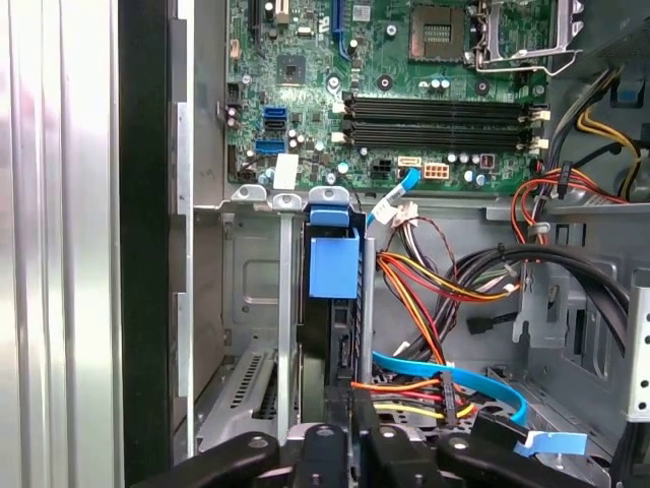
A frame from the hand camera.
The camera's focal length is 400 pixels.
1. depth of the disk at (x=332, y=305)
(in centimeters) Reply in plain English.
The camera is 18.0 cm from the disk at (x=332, y=305).
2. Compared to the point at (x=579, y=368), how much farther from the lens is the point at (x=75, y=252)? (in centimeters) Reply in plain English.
About 6.9 cm further away.
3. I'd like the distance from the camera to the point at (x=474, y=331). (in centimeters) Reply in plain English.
The depth is 33.6 cm.
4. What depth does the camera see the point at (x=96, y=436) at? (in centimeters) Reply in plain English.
Somewhere near 34.4 cm.
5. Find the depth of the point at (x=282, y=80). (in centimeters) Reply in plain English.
Approximately 30.4 cm.
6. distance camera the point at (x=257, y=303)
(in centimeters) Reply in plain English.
Estimated at 33.2 cm.
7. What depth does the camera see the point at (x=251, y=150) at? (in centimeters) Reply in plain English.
30.4 cm, roughly.
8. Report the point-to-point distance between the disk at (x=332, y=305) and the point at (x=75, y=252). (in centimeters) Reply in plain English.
About 26.1 cm.
